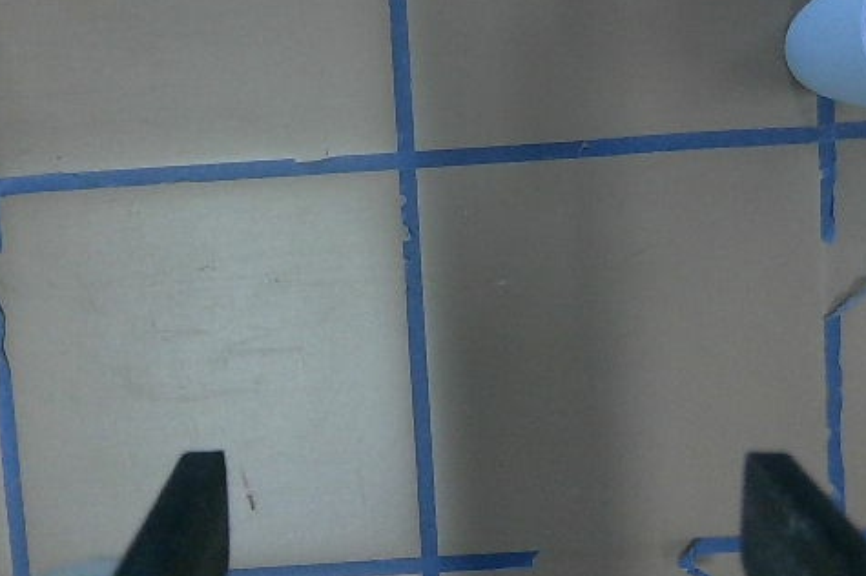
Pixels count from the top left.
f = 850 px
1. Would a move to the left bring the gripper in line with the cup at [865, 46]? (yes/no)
no
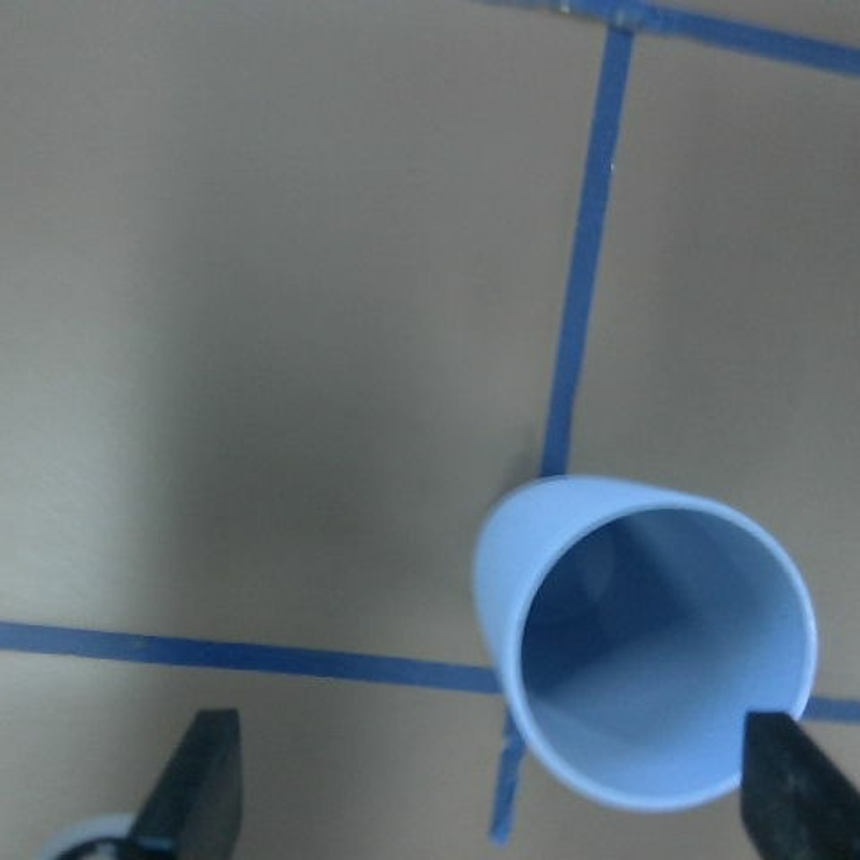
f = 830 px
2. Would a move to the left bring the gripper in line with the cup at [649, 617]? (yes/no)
no
